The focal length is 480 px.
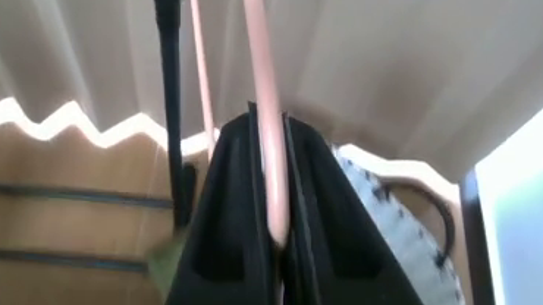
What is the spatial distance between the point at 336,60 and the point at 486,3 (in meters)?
0.30

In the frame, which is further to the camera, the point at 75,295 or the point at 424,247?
the point at 75,295

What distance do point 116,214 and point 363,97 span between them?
2.116 ft

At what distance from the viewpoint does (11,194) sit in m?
1.06

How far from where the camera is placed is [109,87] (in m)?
1.08

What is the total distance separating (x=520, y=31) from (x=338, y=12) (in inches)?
12.77

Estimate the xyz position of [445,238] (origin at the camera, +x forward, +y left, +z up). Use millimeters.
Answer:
(1198, -418, -208)

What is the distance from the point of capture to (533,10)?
2.824ft

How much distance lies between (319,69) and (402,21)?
20.3 centimetres

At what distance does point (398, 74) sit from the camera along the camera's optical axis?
106.1cm

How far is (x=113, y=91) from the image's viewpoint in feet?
3.60

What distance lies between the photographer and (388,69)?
1.07 meters

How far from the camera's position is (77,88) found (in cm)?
109.1

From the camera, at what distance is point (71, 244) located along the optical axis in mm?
1042

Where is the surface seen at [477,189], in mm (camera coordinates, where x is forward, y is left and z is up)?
(1184, -488, -89)

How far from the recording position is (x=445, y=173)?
1258 mm

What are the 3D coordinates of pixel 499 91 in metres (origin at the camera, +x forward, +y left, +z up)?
(1.013, -0.461, 0.124)

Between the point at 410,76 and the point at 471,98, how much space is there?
0.466ft

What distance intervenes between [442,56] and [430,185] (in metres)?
0.40

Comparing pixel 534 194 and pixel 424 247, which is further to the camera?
pixel 534 194
